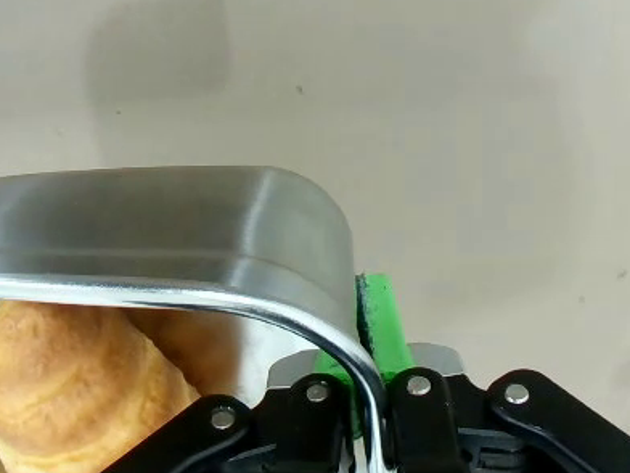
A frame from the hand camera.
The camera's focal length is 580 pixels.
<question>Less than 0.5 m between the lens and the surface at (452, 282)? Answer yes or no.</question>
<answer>Yes</answer>
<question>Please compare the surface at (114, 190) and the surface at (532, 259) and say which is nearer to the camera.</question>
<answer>surface at (114, 190)</answer>
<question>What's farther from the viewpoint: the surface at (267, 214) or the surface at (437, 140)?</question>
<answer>surface at (437, 140)</answer>
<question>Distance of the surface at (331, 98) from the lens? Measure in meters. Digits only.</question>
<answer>0.242</answer>
